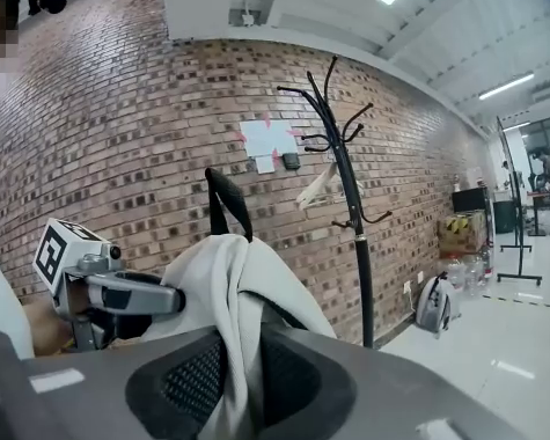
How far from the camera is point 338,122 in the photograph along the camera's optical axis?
115.3 cm

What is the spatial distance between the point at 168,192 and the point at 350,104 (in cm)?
141.9

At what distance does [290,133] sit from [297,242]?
0.635 meters

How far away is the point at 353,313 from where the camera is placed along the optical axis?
1044 millimetres

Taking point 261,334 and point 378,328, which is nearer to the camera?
point 261,334

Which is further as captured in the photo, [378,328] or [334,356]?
[378,328]

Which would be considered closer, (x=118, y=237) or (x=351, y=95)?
(x=118, y=237)

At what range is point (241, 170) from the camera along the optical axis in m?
0.884

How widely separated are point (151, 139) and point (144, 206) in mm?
363

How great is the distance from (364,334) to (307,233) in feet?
1.904

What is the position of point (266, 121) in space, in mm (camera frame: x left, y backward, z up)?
(35, -967, 578)

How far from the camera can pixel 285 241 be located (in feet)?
3.031

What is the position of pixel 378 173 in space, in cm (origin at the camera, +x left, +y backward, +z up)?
(-76.3, -122.6, 35.4)

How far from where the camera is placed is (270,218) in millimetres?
909

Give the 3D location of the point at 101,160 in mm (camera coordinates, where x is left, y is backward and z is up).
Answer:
(889, -642, 348)

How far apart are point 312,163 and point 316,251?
513mm

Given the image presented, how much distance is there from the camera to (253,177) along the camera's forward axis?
0.901 m

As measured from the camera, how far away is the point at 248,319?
0.307 ft

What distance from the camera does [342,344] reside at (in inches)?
2.84

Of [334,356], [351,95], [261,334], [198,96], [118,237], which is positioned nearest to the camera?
[334,356]

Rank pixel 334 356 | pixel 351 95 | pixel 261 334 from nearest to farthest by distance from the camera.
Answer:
1. pixel 334 356
2. pixel 261 334
3. pixel 351 95

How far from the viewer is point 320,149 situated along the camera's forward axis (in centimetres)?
72.5

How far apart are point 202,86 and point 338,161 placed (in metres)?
0.889
